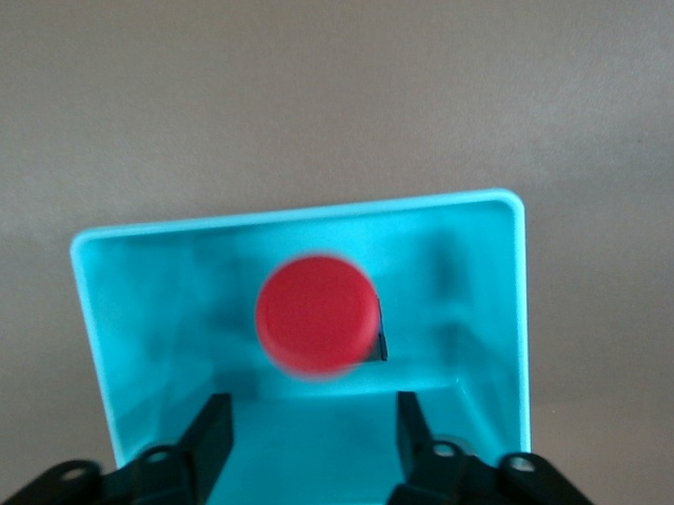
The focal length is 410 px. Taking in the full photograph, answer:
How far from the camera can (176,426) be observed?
0.583 feet

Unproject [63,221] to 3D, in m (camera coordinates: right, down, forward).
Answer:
(-0.137, -0.018, 0.200)

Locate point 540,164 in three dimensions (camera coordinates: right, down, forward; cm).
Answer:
(9.1, -4.2, 18.4)

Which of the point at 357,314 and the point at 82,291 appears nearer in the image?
the point at 357,314

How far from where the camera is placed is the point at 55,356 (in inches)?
8.41

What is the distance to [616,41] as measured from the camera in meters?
0.173

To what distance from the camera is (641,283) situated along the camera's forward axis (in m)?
0.191

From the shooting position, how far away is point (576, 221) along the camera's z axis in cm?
18.7

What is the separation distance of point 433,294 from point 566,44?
12.3cm

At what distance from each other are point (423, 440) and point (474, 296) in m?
0.074

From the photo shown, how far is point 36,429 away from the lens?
0.222 meters

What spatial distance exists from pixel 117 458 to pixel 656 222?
24.3 cm

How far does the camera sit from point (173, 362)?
180mm

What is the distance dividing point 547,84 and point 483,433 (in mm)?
153

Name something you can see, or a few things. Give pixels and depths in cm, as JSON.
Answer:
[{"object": "cyan box", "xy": [474, 305], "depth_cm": 17.5}, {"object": "red button", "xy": [316, 315], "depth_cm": 10.0}]

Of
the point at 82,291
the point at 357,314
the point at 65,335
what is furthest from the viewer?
the point at 65,335

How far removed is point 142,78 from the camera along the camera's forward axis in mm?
186

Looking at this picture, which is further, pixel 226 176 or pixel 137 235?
pixel 226 176
